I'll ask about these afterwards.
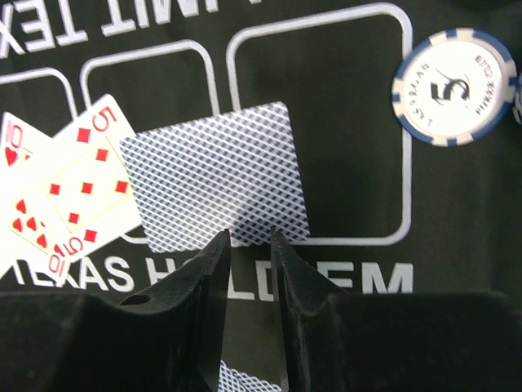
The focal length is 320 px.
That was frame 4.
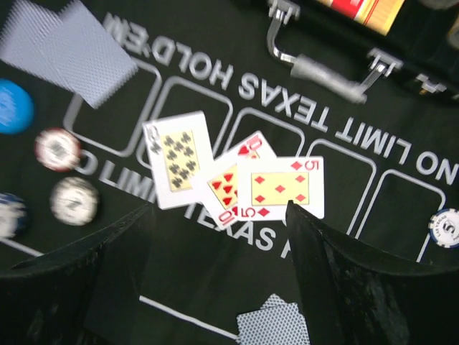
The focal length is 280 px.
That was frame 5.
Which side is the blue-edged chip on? left
